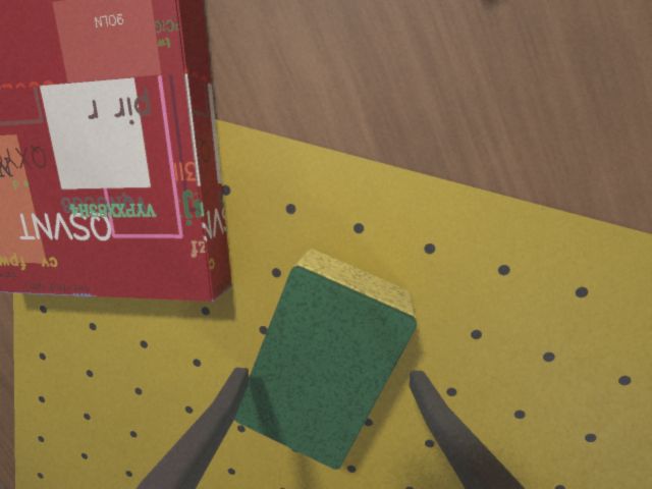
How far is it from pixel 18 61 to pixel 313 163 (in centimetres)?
15.9

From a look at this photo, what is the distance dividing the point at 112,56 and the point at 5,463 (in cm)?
35.3

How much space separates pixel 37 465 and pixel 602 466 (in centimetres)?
41.6

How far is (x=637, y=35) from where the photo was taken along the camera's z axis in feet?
0.483

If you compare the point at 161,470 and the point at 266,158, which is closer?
the point at 161,470

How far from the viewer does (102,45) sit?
6.43 inches

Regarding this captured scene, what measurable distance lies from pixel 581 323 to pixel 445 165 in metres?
0.111

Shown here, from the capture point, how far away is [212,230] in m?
0.185

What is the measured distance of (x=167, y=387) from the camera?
238 mm

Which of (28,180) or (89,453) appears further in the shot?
(89,453)

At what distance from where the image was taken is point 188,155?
0.554 ft

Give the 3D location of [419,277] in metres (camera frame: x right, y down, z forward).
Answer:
(0.052, 0.018, 0.188)

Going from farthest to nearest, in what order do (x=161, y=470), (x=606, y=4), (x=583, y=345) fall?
(x=583, y=345)
(x=606, y=4)
(x=161, y=470)

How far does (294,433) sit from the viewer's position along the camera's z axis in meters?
0.180

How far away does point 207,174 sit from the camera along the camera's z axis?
7.06 inches

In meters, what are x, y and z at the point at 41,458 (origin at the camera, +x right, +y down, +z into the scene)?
(-0.236, 0.178, 0.280)

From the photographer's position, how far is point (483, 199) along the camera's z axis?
0.173 metres

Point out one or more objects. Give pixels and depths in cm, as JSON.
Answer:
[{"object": "sponge", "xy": [326, 357], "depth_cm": 16.6}, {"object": "book", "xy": [109, 152], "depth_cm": 17.6}]
